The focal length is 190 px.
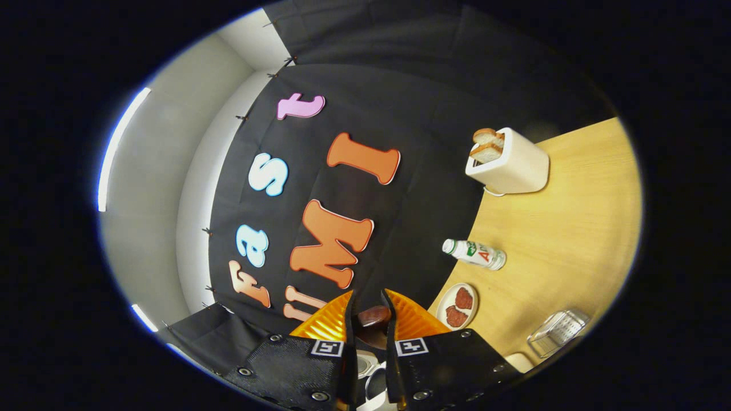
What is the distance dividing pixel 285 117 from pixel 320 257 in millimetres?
819

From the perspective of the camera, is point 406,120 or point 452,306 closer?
point 452,306

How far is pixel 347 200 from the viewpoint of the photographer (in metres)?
0.740

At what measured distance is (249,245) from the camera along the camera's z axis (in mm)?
826

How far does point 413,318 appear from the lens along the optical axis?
0.294 feet

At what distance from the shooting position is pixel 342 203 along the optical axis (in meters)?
0.743

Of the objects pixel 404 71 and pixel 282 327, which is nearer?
pixel 404 71

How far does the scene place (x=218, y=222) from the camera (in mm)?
830

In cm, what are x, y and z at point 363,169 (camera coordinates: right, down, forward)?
(-1.8, -18.4, 73.0)

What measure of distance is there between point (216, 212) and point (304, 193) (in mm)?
632

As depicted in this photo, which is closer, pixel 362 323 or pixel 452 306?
pixel 362 323

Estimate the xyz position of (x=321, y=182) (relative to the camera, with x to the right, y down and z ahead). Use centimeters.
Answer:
(-19.8, -12.7, 75.6)

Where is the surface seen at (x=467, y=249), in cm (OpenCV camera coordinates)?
(22.2, 10.2, 36.1)

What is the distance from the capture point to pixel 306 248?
773mm

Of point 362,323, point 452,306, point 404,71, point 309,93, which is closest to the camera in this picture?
point 362,323

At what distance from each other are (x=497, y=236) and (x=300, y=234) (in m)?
0.763

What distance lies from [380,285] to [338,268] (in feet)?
0.667

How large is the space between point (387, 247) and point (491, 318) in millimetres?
513

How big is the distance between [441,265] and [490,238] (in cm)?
31.5

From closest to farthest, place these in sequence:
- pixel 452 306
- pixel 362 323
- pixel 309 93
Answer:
pixel 362 323 < pixel 452 306 < pixel 309 93

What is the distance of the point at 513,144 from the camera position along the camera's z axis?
0.270m

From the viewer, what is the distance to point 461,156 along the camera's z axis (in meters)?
0.690

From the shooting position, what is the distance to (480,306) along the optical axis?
35.3 centimetres
